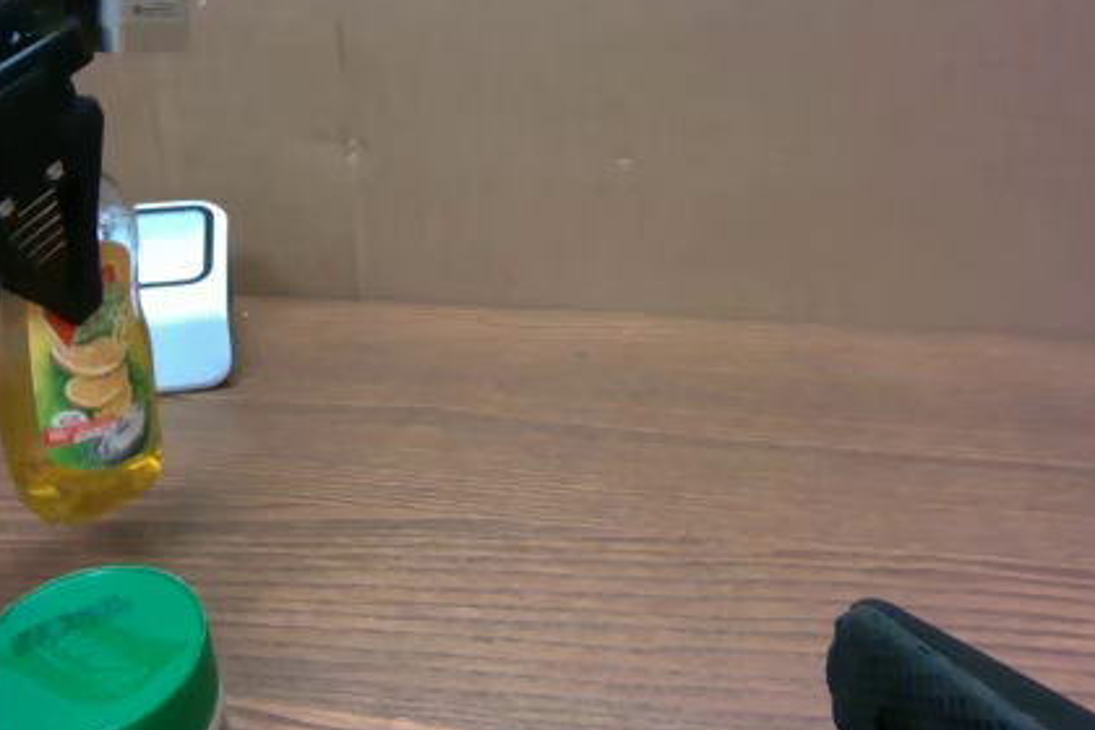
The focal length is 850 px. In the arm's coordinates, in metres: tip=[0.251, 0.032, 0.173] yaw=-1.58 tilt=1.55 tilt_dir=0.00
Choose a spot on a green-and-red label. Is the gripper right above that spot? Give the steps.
Green-and-red label: at (76, 410)
Going straight down, the gripper lands: below the picture
Offset right in the picture: about -0.139 m
Offset up in the picture: about 0.206 m
Picture right, in the arm's axes = (cos(yaw), sin(yaw)) = (cos(-1.58), sin(-1.58)) = (-0.009, -1.000)
Picture up, in the arm's axes = (-sin(yaw), cos(yaw)) = (1.000, -0.009)
Move = offset right * picture right + offset up * picture up = -0.139 * (-0.009, -1.000) + 0.206 * (1.000, -0.009) = (0.207, 0.137) m
Goal = tip + move = (0.251, 0.032) + (0.207, 0.137) = (0.458, 0.169) m
Distance to move = sqrt(0.207^2 + 0.137^2) = 0.248 m
Lined up (within 0.02 m)? 0.248 >= 0.02, so no
